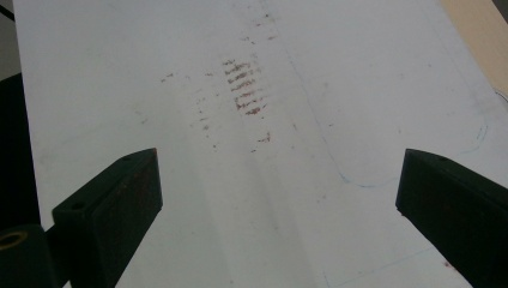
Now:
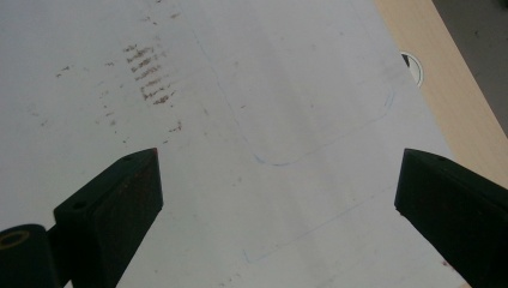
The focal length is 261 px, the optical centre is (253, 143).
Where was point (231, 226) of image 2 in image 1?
[313, 244]
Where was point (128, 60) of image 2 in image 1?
[226, 73]
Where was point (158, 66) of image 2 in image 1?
[253, 80]
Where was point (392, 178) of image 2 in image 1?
hidden
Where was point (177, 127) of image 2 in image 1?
[266, 138]
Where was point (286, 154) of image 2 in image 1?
[373, 176]
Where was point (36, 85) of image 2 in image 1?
[142, 87]
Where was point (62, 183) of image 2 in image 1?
hidden
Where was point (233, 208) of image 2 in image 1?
[315, 225]
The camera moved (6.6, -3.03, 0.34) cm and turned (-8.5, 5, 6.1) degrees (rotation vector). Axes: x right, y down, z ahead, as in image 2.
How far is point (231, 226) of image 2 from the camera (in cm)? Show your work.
In image 1: (313, 244)
Lens distortion: small
With the camera's turn undone = (313, 244) rotated by (8.5, -5, -6.1) degrees = (295, 195)
Shift in x = 295 - 231 = 64 px
Pixels from centre = 295 - 253 = 42 px
Depth = (focal length * move right - pixels from centre * move ahead) / shift = (261 * 6.6 - 42 * 0.34) / 64 = (1722.6 - 14.28) / 64 = 1708.32 / 64 = 26.7 cm
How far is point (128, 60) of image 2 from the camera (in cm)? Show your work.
In image 1: (226, 73)
Lens distortion: small
With the camera's turn undone = (226, 73) rotated by (8.5, -5, -6.1) degrees = (191, 33)
Shift in x = 191 - 128 = 63 px
Pixels from centre = 191 - 253 = -62 px
Depth = (focal length * move right - pixels from centre * move ahead) / shift = (261 * 6.6 - (-62) * 0.34) / 63 = (1722.6 - (-21.08)) / 63 = 1743.68 / 63 = 27.7 cm
